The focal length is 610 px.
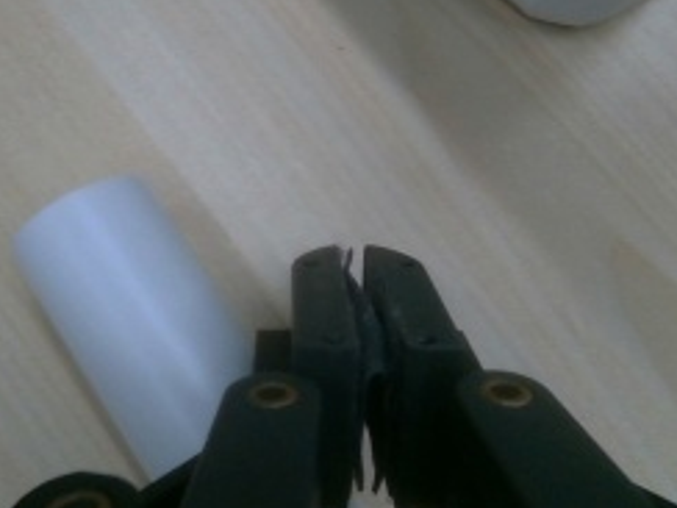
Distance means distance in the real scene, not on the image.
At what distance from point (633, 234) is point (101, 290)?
114 millimetres

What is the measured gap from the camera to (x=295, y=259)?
0.12 metres

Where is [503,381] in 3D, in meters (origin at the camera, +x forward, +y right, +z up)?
(0.072, 0.019, -0.015)

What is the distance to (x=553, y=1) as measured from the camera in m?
0.14

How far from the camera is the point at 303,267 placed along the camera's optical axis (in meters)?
0.10

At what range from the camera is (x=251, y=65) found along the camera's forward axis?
130mm

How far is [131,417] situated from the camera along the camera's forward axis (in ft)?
0.34

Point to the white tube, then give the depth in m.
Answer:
(126, 320), 0.103 m

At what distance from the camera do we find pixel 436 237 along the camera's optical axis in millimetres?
130

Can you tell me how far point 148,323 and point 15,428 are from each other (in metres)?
0.03

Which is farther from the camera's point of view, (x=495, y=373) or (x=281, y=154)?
(x=281, y=154)

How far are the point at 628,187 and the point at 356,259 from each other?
2.63 inches

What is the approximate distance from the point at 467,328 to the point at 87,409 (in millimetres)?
76

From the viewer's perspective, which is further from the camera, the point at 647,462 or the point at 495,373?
the point at 647,462

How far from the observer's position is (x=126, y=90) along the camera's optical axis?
0.404 feet

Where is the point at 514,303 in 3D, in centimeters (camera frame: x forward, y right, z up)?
(13.0, 3.7, -1.1)

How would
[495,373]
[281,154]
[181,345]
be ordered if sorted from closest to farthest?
[495,373]
[181,345]
[281,154]

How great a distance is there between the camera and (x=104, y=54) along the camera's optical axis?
0.12m
